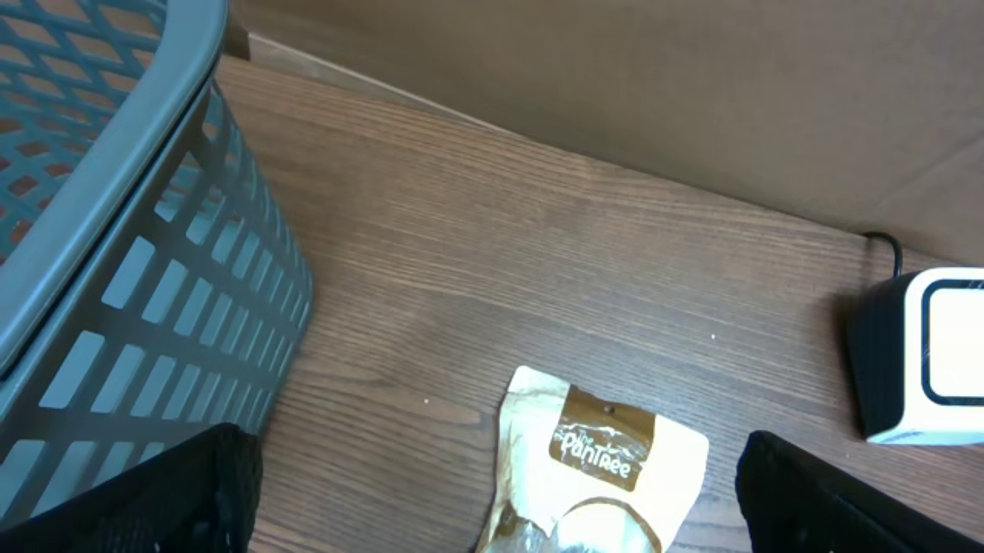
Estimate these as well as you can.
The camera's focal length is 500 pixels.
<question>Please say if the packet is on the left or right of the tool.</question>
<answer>Right, that's it.</answer>
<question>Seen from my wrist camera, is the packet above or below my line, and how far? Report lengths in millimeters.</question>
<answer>Just 208 mm down.</answer>
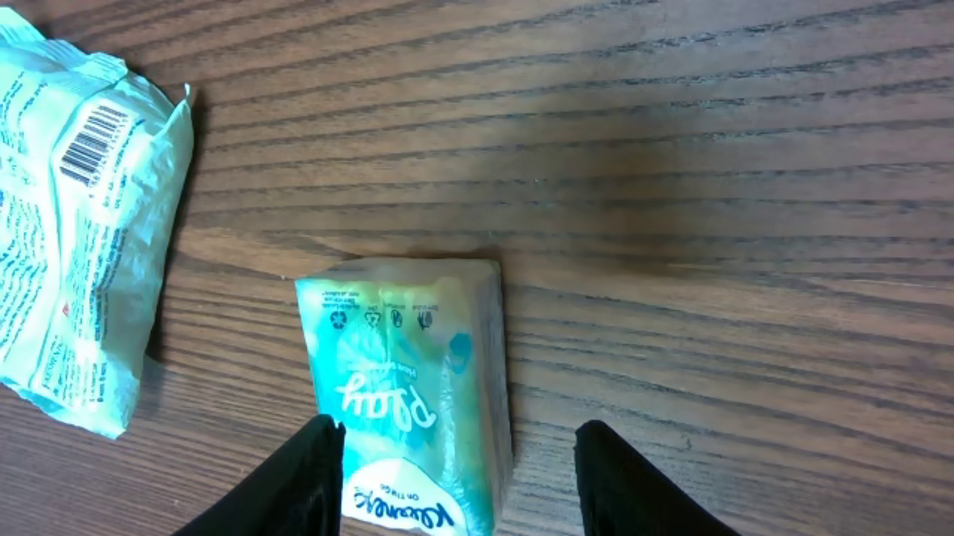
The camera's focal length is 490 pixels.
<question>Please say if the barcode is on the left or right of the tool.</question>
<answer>Left, that's it.</answer>
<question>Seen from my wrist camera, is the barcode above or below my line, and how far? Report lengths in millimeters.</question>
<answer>Just 42 mm up.</answer>
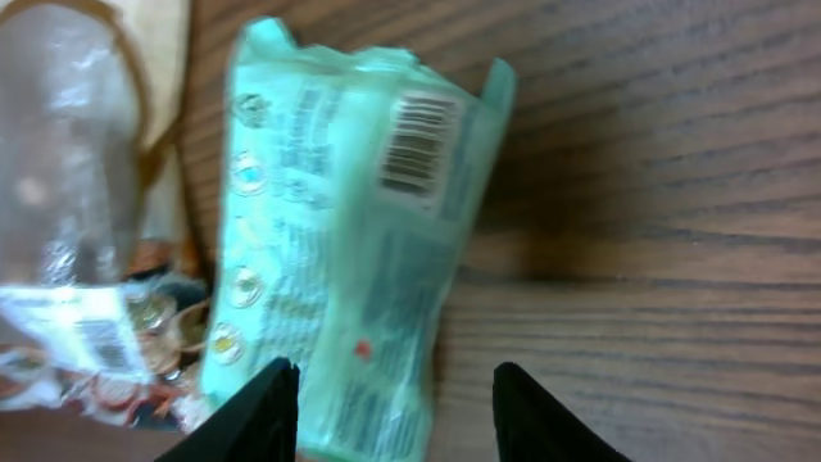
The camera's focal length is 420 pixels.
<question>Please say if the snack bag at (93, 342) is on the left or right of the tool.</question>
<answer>Left, that's it.</answer>
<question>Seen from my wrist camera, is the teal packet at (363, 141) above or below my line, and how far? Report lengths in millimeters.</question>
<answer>Just 48 mm up.</answer>
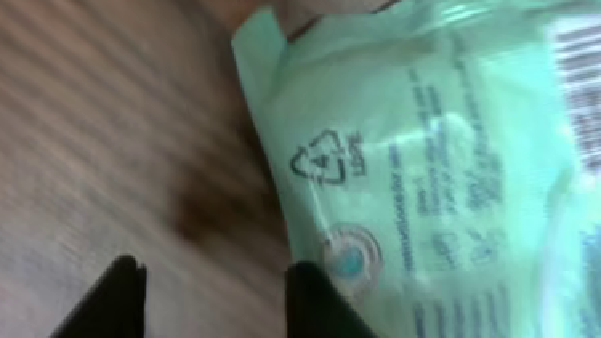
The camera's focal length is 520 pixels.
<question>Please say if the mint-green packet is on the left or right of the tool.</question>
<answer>Right, that's it.</answer>
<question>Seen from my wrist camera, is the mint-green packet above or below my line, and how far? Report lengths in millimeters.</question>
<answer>Just 30 mm up.</answer>
